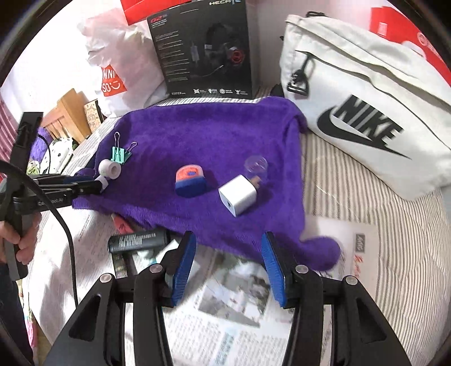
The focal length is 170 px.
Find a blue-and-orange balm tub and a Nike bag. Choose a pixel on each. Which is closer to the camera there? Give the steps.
Blue-and-orange balm tub: pixel (190, 181), depth ~ 19.0 cm
Nike bag: pixel (363, 107), depth ~ 14.6 cm
Compare the depths: 14.6 < 19.0
Closer: Nike bag
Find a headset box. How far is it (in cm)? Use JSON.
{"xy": [203, 50], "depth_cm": 25.4}
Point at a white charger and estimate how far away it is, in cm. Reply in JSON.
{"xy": [238, 197], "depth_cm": 16.5}
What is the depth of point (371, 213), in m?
0.164
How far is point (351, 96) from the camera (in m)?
0.153
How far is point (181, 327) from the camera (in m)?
0.124
